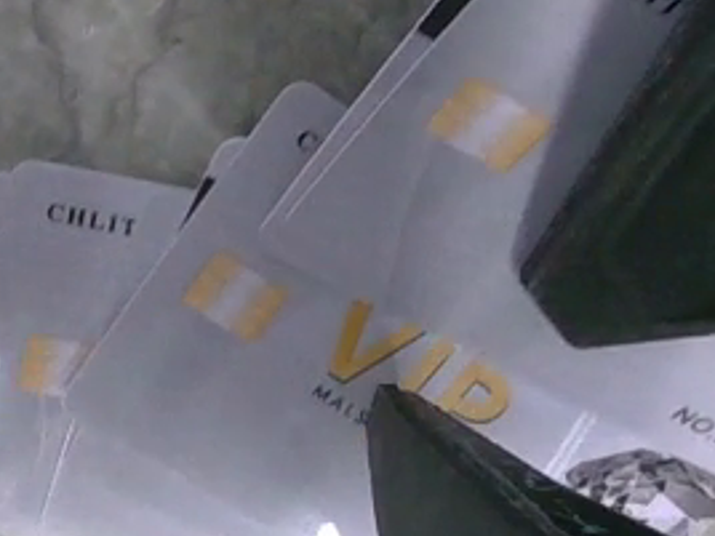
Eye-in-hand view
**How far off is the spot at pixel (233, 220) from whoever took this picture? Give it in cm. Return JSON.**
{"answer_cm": 14.4}

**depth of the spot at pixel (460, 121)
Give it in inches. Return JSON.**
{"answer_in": 5.4}

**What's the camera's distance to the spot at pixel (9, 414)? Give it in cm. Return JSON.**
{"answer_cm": 15.1}

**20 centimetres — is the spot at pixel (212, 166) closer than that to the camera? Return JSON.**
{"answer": true}

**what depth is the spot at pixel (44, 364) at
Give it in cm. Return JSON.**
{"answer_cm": 14.9}

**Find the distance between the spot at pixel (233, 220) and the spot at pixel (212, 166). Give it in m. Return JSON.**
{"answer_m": 0.007}

